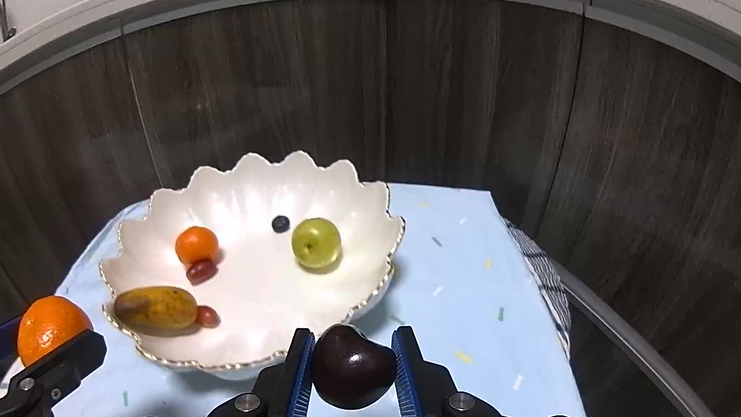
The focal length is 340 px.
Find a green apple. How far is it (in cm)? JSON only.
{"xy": [316, 243], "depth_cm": 31.0}
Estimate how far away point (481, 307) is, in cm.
29.2
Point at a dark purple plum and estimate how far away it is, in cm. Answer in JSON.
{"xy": [353, 367], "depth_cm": 9.9}
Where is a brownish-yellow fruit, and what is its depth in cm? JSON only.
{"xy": [155, 308], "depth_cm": 23.4}
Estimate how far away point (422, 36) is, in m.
0.462
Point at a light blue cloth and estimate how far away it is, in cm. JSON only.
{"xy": [458, 298], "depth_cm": 30.4}
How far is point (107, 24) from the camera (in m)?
0.319
